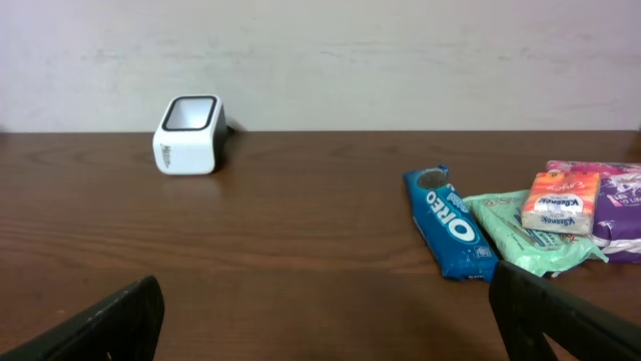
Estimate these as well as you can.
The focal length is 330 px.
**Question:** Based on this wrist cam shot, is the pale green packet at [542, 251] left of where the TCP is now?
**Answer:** no

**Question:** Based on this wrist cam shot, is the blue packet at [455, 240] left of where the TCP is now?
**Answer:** no

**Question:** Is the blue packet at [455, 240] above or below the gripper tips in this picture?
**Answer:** above

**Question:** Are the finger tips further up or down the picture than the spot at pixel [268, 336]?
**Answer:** up

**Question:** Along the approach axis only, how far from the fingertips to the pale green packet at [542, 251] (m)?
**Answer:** 0.169 m

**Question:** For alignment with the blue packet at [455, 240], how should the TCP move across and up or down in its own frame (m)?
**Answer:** right by 0.132 m, then down by 0.113 m

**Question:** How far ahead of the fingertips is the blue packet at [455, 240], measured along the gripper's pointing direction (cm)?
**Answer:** 19.0 cm

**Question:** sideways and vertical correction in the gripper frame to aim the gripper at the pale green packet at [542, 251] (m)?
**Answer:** right by 0.203 m, then down by 0.110 m

